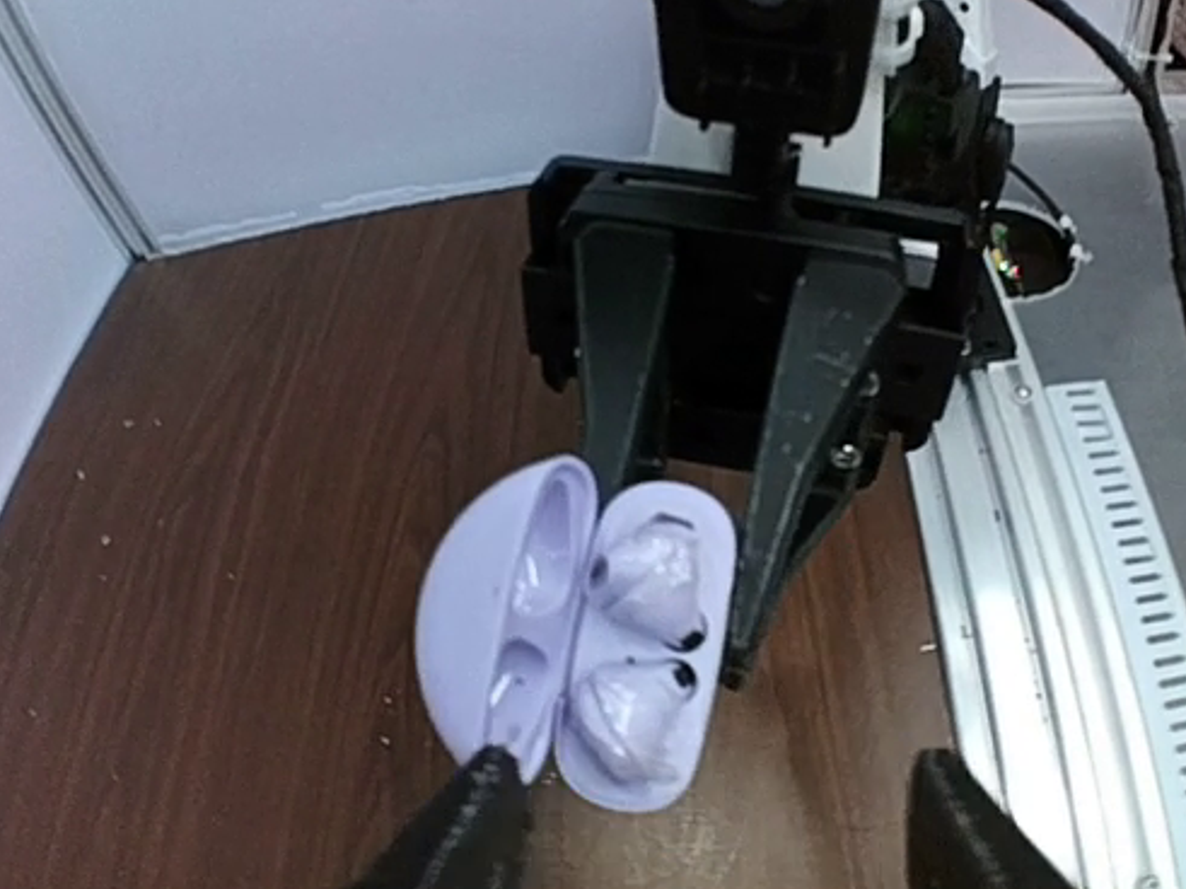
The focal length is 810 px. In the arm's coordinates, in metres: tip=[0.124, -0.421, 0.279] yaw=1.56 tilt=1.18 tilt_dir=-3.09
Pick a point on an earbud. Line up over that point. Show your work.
Earbud: at (624, 713)
Spot straight below the gripper: below the picture
Error right in the picture ~ -0.011 m
Error up in the picture ~ 0.010 m
Picture right, in the arm's axes = (cos(yaw), sin(yaw)) = (cos(1.56), sin(1.56)) = (0.011, 1.000)
Picture up, in the arm's axes = (-sin(yaw), cos(yaw)) = (-1.000, 0.011)
Move = error right * picture right + error up * picture up = -0.011 * (0.011, 1.000) + 0.010 * (-1.000, 0.011) = (-0.010, -0.011) m
New position = tip + move = (0.124, -0.421) + (-0.010, -0.011) = (0.114, -0.432) m
Distance to move = sqrt((-0.010)**2 + (-0.011)**2) = 0.015 m
Already lined up (within 0.02 m)? 0.015 < 0.02, so yes
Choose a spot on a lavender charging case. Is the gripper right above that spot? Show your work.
Lavender charging case: at (510, 629)
Spot straight below the gripper: below the picture
Error right in the picture ~ -0.023 m
Error up in the picture ~ 0.018 m
Picture right, in the arm's axes = (cos(yaw), sin(yaw)) = (cos(1.56), sin(1.56)) = (0.011, 1.000)
Picture up, in the arm's axes = (-sin(yaw), cos(yaw)) = (-1.000, 0.011)
Move = error right * picture right + error up * picture up = -0.023 * (0.011, 1.000) + 0.018 * (-1.000, 0.011) = (-0.018, -0.023) m
New position = tip + move = (0.124, -0.421) + (-0.018, -0.023) = (0.106, -0.444) m
Distance to move = sqrt((-0.018)**2 + (-0.023)**2) = 0.029 m
Lined up (within 0.02 m)? 0.029 >= 0.02, so no
